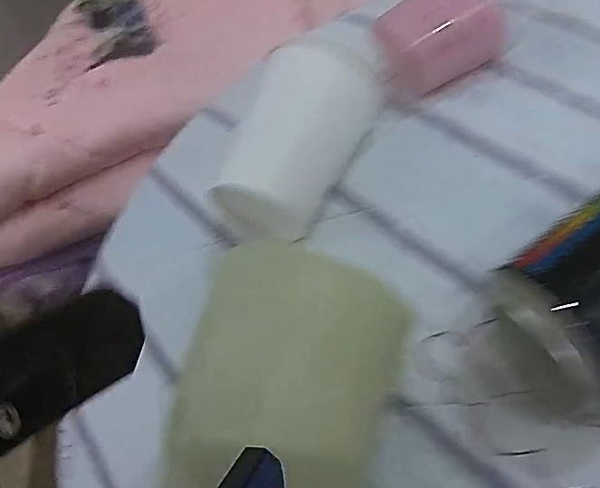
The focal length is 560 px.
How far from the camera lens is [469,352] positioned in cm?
21.5

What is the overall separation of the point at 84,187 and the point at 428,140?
761mm

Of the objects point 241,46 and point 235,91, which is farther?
point 241,46

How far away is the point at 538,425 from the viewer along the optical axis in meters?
0.184

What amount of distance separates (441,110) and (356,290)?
0.171 meters

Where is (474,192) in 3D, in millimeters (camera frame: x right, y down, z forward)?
(85, -26, 265)

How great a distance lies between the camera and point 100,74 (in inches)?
36.80

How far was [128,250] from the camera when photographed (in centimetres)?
34.7

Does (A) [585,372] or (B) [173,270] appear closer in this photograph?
(A) [585,372]

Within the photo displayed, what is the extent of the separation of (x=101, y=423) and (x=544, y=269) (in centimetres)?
22.7

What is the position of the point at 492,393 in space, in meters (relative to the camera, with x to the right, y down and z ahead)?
(0.073, 0.057, 0.199)

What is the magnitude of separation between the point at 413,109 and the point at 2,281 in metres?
1.097

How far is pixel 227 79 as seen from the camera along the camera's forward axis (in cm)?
81.3

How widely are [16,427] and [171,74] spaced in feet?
2.796

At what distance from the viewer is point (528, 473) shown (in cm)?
17.5

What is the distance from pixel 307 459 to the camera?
0.161 metres

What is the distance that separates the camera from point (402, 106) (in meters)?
0.326

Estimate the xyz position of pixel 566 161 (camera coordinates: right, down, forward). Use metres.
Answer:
(0.130, -0.044, 0.255)

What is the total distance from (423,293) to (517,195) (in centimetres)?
6.9

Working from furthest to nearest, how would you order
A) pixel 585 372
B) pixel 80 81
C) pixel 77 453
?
pixel 80 81 → pixel 77 453 → pixel 585 372

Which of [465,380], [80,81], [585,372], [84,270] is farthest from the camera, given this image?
[84,270]

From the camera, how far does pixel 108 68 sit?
3.089 feet

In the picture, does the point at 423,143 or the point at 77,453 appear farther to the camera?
the point at 423,143
